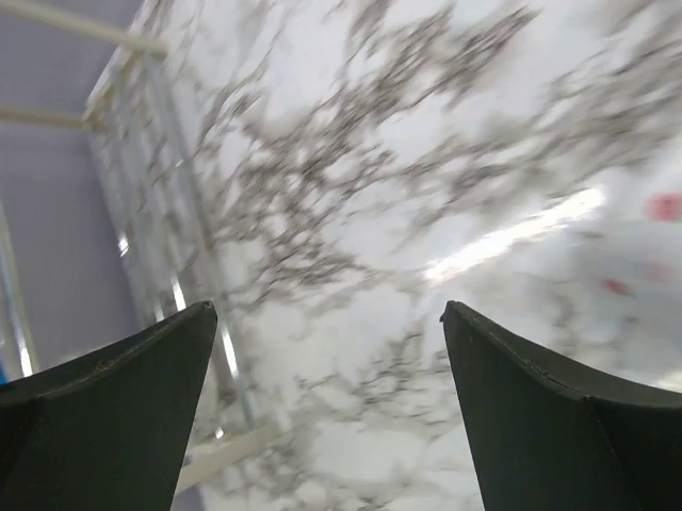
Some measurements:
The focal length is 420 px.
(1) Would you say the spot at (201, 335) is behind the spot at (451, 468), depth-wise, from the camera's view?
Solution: No
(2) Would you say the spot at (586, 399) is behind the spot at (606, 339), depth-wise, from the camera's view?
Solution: No
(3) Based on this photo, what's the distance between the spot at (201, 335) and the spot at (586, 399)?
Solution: 11.3 cm
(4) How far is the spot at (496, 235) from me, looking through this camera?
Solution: 27.2 cm
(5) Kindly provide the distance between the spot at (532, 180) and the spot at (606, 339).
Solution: 10.2 cm
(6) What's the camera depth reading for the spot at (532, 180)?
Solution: 25.5 cm
